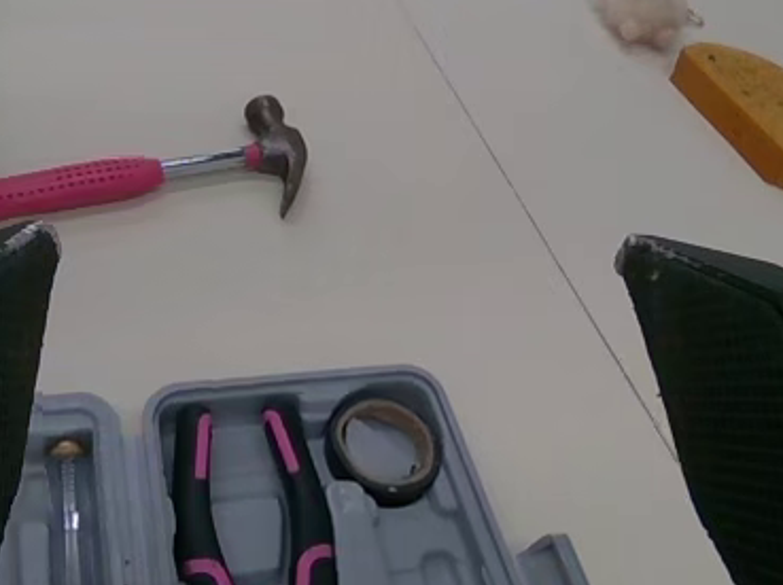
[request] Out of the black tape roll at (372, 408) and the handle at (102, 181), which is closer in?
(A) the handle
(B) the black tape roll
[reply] (B) the black tape roll
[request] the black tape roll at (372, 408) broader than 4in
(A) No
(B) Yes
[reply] (A) No
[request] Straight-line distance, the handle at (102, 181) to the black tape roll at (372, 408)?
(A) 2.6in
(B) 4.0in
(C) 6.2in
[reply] (C) 6.2in
